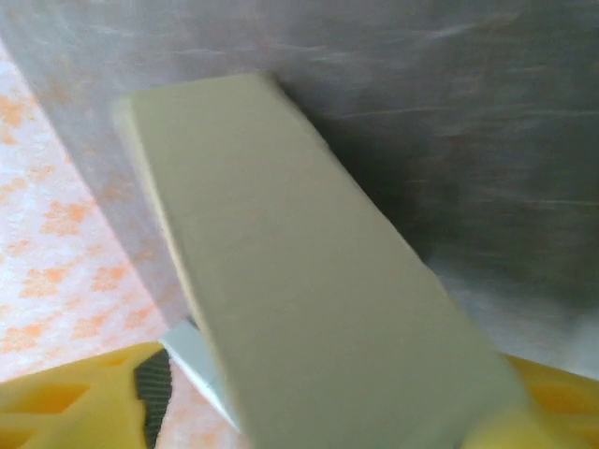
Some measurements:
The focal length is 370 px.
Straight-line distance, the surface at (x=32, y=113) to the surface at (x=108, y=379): 14.8 inches.
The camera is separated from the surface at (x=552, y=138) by 2.7 inches.
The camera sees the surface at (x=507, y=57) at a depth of 2.6 inches.
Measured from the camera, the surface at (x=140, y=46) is 5.9 inches away.
